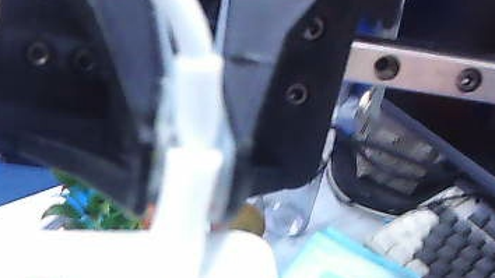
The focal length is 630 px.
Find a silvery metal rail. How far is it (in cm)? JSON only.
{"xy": [435, 71], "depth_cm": 16.7}
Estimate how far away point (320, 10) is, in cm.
14.3
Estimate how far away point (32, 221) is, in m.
0.799
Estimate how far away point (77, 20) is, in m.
0.145
